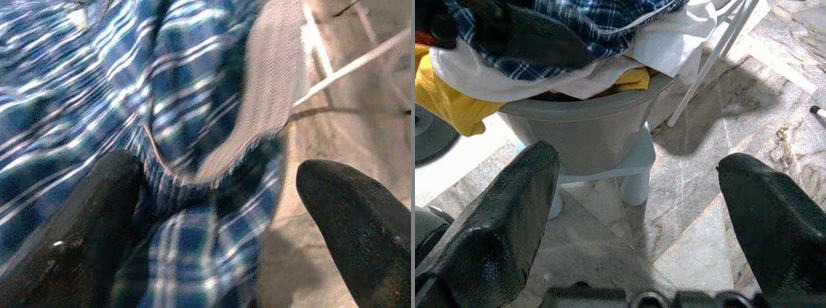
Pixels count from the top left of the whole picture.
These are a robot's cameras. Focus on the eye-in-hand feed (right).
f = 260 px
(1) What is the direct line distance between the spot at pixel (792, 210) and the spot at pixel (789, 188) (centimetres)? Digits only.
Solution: 1.0
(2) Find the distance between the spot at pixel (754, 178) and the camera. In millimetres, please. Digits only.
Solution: 79
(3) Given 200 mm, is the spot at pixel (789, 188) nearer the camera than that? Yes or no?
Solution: Yes
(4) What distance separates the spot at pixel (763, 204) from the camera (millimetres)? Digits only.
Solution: 74
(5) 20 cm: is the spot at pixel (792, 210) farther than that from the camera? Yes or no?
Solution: No
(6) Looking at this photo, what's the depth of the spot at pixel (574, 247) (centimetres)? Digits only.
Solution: 74.1
